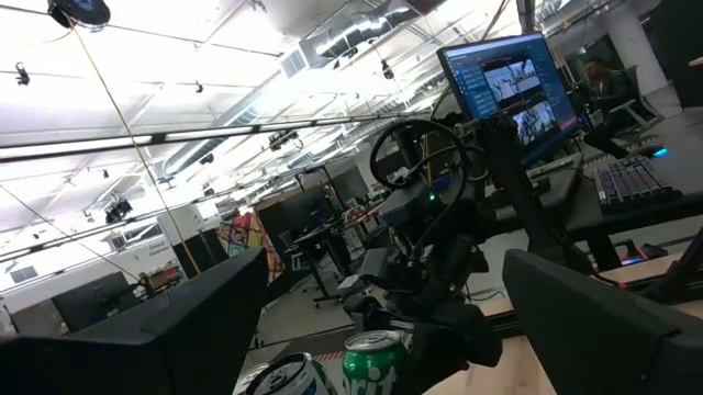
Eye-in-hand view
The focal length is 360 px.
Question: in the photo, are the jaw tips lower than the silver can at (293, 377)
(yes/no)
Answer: No.

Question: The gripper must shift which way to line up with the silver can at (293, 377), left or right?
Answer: Left.

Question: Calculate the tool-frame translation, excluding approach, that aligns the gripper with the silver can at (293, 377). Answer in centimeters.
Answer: 5.6 centimeters left and 16.2 centimeters down.

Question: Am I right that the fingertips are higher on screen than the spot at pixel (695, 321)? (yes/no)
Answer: Yes.

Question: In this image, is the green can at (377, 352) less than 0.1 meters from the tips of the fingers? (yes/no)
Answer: No.

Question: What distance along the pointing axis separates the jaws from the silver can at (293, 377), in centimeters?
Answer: 10.9 centimeters.

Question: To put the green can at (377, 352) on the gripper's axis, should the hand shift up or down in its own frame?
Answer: Down.

